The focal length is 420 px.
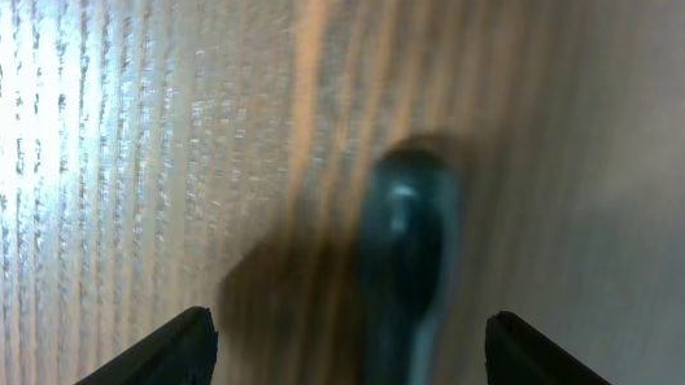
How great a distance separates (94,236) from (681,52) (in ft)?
0.546

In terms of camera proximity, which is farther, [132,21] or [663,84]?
[663,84]

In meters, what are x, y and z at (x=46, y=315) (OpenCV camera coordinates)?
(-0.068, 0.028, 0.098)

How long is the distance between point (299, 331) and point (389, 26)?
0.081m

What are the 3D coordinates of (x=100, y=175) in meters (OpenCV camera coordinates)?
(-0.053, -0.004, 0.092)

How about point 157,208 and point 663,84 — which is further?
point 663,84

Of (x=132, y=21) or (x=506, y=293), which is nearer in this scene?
(x=132, y=21)

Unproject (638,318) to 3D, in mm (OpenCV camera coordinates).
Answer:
(105, 45, 146)

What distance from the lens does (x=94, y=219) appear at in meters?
0.094

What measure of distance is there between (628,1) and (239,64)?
0.106m

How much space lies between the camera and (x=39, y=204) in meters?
0.091

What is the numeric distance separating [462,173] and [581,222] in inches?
1.83

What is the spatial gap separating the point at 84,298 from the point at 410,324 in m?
0.084

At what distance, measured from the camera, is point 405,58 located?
10.1 centimetres

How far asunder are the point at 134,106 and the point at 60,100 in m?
0.014

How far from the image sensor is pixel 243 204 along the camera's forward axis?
0.101 m

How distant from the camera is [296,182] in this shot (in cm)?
10.3

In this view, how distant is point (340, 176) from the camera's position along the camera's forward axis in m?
0.105

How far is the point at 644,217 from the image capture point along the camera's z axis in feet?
0.439

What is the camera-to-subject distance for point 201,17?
0.089m

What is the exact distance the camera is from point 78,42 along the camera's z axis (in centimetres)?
8.5
